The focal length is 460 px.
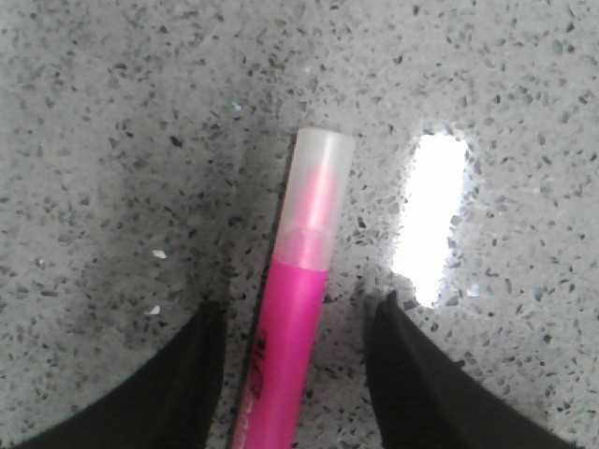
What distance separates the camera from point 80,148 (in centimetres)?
13.2

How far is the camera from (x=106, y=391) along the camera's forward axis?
133 mm

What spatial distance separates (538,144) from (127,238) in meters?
0.12

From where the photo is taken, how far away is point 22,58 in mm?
132

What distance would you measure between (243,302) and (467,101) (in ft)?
0.28

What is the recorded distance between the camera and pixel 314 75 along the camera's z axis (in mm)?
129

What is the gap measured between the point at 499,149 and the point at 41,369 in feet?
0.47

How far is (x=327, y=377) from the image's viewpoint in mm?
131

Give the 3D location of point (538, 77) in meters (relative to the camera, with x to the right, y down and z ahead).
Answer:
(0.065, -0.035, 0.127)

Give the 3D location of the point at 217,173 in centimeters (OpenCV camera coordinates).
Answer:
(-2.3, -0.9, 13.1)

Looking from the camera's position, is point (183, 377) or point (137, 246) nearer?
point (183, 377)

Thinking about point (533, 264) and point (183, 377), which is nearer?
point (183, 377)

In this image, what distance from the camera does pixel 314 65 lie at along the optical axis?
12.9cm

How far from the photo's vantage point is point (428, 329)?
0.424ft

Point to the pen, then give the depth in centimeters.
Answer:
(298,317), 11.7 centimeters

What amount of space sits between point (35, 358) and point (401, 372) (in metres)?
0.11

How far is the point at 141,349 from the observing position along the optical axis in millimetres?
133
